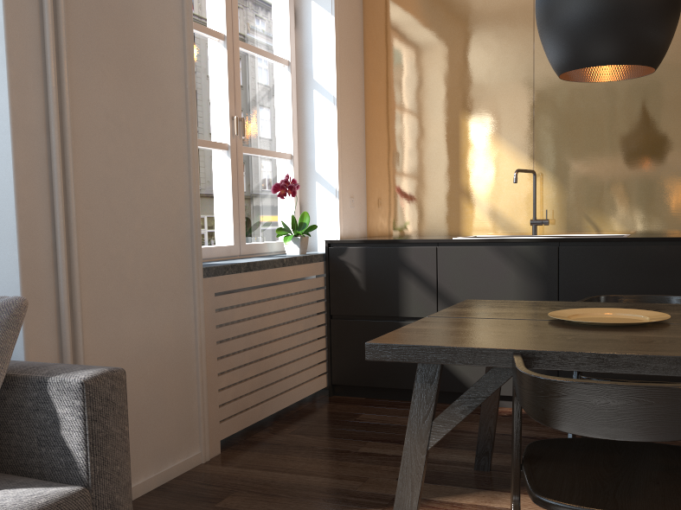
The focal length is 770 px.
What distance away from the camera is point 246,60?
2036 inches

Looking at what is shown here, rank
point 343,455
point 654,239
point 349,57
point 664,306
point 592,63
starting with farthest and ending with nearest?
point 349,57 > point 654,239 > point 343,455 > point 664,306 > point 592,63

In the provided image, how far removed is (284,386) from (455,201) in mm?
1634

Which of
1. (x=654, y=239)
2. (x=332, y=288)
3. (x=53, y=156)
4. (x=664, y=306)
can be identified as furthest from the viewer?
(x=332, y=288)

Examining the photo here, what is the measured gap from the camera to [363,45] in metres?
4.87

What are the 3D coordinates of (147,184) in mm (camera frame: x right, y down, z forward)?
(-712, -259, 2877)

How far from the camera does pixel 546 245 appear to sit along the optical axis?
381cm

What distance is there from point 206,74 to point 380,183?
46961 mm

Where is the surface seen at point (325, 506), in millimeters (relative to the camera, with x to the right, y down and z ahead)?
(-51, 880, 2636)

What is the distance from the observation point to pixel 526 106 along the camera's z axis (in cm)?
449

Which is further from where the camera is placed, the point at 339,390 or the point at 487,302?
the point at 339,390

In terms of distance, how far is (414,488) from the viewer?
1.97 meters

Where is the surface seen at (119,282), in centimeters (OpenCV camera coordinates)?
(-78, 10, 273)

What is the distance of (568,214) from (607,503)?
9.98ft

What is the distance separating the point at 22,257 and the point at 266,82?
2049 inches

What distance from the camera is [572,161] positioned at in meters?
4.40

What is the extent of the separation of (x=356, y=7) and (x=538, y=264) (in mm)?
2040

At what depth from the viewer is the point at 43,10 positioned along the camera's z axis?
2399 mm

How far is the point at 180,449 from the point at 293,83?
7.59 ft

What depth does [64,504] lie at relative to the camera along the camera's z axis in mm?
1680

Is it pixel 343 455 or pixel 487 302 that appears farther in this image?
pixel 343 455

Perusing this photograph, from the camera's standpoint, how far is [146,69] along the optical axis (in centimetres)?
288

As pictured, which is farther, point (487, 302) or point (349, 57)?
point (349, 57)
